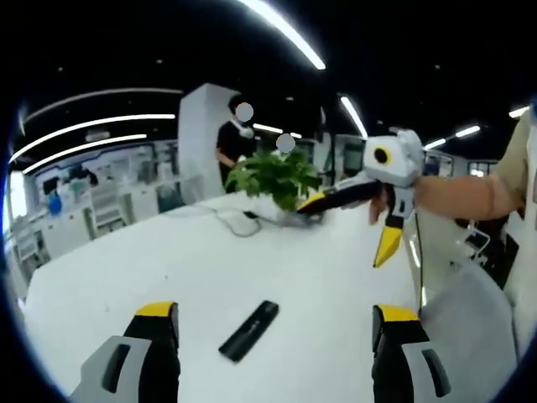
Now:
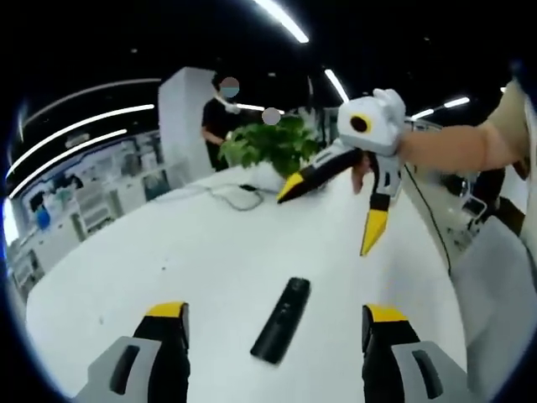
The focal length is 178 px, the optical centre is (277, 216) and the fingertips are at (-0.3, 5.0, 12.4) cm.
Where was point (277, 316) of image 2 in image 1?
[246, 328]
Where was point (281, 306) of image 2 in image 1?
[251, 321]
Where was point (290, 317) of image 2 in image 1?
[257, 330]
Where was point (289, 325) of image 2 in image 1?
[255, 335]
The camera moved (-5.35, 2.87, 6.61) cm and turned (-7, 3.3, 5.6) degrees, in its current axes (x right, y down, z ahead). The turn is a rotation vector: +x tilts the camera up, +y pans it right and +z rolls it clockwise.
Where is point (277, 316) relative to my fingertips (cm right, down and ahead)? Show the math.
In image 1: (246, 328)
Lens distortion: too large to triangulate
Estimated depth ≈ 22.5 cm
Right of the camera ≈ 0.0 cm
Down from the camera ≈ 14.3 cm
From the fingertips = (right, down, depth) - fingertips = (0.0, 14.3, 22.5) - (-0.3, 5.0, 12.4) = (0.3, 9.3, 10.1) cm
Would closing now pinch that exact spot? no
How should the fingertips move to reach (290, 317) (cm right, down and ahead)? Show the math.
In image 1: (257, 330)
Lens distortion: too large to triangulate
Estimated depth ≈ 22.3 cm
Right of the camera ≈ 1.9 cm
Down from the camera ≈ 14.4 cm
From the fingertips = (right, down, depth) - fingertips = (1.9, 14.4, 22.3) - (-0.3, 5.0, 12.4) = (2.2, 9.4, 9.9) cm
Would closing now pinch that exact spot? no
